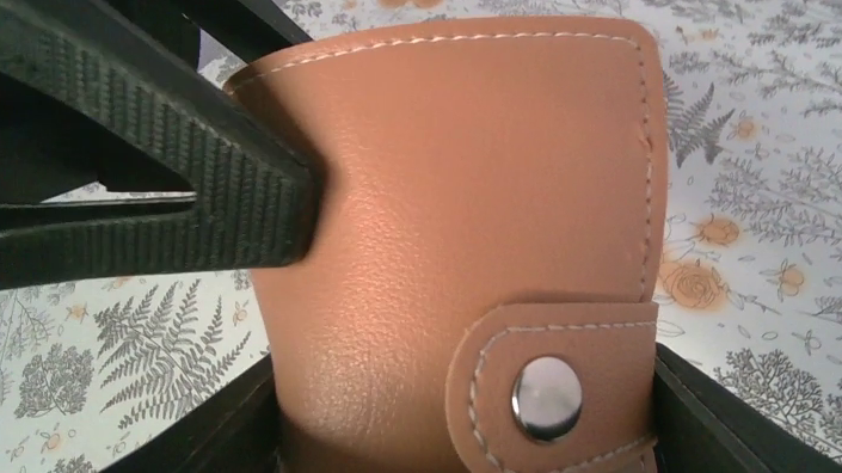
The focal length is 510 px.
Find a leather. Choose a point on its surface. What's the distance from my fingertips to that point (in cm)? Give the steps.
Where the fingertips would meet: pixel (474, 373), depth ≈ 9.5 cm
Leather: pixel (478, 123), depth ≈ 6.9 cm
Ahead = object depth − fingertip depth = 6.9 − 9.5 = -2.6 cm
Right of the fingertips ≈ 0.0 cm
Down from the fingertips ≈ -4.3 cm
Straight-line distance = √(ahead² + right² + down²) = √((-2.6)² + 0.0² + (-4.3)²) = 5.0 cm
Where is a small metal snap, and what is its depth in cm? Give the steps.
Location: (548, 386)
Edge pixels: (540, 441), (554, 358)
Apparent span = √((554 − 540)² + (441 − 358)²) = 84 px
Physical span ≈ 1.1 cm
Depth = focal length × physical span ÷ apparent span = 510 × 1.1 ÷ 84 = 6.7 cm
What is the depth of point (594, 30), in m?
0.074
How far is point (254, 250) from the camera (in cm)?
7.1
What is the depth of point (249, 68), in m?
0.073
